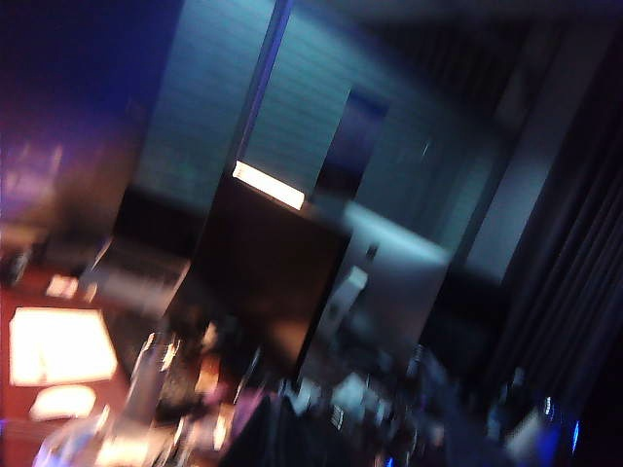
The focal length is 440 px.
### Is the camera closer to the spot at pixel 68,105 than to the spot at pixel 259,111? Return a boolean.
true

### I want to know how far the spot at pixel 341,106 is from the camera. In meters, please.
~2.30 metres

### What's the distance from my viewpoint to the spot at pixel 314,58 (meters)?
~2.13 metres

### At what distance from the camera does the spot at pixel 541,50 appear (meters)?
~3.02 metres

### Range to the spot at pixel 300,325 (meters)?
~1.07 metres

